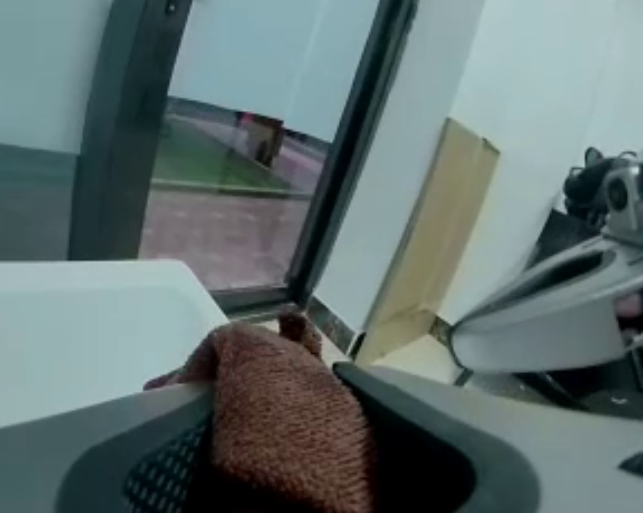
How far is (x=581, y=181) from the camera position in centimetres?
108.8

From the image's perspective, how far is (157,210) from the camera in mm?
906

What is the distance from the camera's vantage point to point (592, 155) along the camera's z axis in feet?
3.59

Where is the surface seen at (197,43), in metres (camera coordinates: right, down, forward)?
(-0.308, -0.535, 0.711)

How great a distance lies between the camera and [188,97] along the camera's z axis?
2.542ft

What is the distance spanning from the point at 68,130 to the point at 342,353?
1.22 m

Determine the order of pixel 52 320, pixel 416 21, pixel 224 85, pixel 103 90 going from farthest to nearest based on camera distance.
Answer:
pixel 416 21 > pixel 224 85 > pixel 103 90 > pixel 52 320

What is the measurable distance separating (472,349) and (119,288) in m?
0.44

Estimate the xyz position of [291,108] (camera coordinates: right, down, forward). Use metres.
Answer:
(-0.091, -0.470, 0.998)

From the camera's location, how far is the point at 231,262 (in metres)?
1.20

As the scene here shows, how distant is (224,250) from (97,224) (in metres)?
0.46

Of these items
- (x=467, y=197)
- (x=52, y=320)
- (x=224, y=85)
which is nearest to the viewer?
(x=52, y=320)

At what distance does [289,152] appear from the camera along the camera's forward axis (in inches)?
42.94

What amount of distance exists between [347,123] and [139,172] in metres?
0.74

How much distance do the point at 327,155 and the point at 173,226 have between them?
0.61 m

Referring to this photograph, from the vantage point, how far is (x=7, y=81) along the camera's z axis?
0.49 m

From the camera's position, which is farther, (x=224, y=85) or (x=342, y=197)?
(x=342, y=197)

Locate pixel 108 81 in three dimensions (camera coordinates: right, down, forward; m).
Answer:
(-0.482, -0.390, 0.612)

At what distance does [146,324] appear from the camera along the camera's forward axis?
17.99 inches

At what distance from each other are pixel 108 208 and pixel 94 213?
3.7 centimetres

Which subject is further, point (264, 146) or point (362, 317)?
point (362, 317)

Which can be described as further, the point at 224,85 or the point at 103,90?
the point at 224,85

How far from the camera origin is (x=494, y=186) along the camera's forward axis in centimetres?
147.7
